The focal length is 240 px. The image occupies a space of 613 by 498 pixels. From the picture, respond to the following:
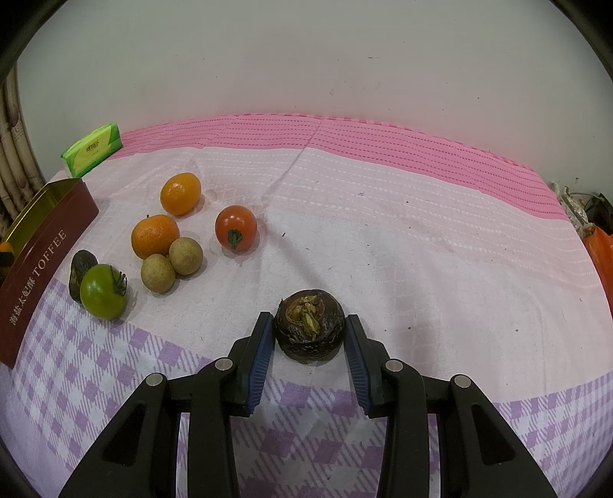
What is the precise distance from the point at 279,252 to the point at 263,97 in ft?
1.134

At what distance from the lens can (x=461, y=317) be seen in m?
0.127

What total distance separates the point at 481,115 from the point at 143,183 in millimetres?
533

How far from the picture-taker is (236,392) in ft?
0.224

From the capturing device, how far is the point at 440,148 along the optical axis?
29.6 cm

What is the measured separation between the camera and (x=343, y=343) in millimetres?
119

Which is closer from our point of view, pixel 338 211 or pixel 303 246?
pixel 303 246

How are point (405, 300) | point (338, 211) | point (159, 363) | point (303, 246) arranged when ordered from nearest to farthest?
point (159, 363) < point (405, 300) < point (303, 246) < point (338, 211)

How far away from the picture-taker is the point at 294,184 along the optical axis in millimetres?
211

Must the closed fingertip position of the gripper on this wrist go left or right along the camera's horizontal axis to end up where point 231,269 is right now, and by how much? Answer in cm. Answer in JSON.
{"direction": "left", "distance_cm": 5.1}

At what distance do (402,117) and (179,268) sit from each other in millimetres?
396

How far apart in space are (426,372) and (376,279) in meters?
0.067

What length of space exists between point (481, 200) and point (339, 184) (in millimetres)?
176

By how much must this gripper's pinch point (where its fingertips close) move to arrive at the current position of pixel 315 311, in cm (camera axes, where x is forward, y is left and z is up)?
(-2.0, -0.3, 1.2)

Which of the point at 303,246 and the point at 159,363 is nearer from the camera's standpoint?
the point at 159,363

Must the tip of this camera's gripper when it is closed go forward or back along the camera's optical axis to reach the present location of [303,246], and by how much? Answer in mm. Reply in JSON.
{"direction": "forward", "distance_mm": 31}

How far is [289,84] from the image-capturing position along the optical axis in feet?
1.061

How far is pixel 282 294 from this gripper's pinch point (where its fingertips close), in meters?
0.024

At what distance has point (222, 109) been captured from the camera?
0.369 m

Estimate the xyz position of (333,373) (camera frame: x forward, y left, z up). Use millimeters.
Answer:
(110, -14, -58)

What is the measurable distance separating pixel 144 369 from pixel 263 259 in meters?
0.106

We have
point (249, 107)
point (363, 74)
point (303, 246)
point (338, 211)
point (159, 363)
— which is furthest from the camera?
point (249, 107)

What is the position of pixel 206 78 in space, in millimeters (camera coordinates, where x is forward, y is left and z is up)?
(321, 191, 342)

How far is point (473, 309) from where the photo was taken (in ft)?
0.429

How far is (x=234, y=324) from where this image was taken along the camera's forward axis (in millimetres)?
126

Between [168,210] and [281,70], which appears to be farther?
[281,70]

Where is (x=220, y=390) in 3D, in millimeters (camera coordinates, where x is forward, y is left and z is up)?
(66, 29, -44)
